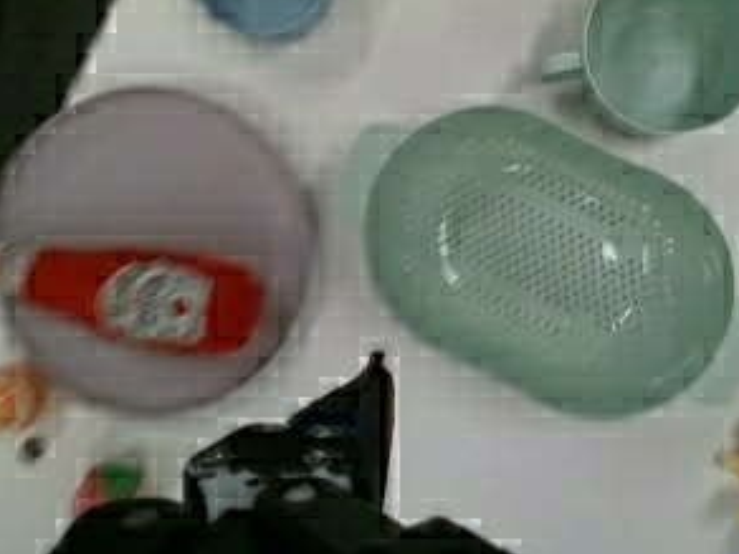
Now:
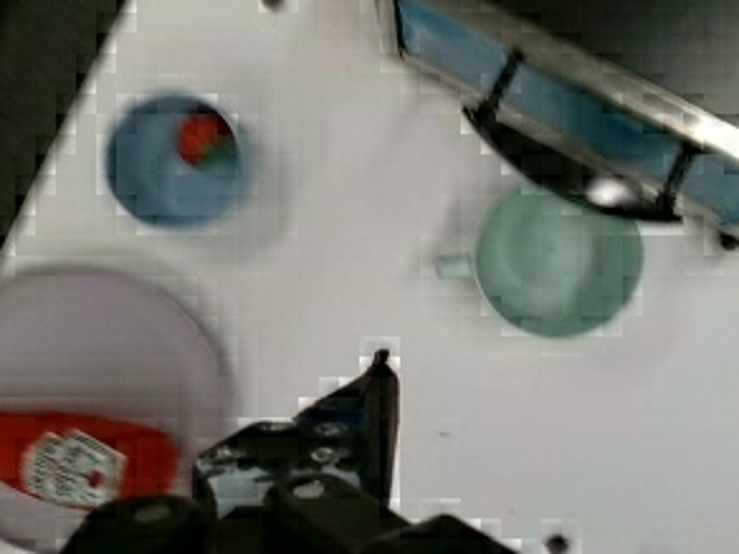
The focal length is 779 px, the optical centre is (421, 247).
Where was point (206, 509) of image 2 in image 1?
on the gripper
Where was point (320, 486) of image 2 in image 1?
on the gripper
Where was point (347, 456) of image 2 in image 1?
on the gripper
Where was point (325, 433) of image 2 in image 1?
on the gripper
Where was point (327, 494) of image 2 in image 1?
on the gripper
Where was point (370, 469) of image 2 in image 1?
on the gripper
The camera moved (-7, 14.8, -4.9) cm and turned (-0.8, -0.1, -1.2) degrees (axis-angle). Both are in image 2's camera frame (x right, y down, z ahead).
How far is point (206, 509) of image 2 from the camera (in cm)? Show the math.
In image 1: it moves with the camera, so can't triangulate
Depth ≈ 10.4 cm
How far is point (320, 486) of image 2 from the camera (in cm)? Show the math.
In image 1: it moves with the camera, so can't triangulate
Depth ≈ 10.3 cm
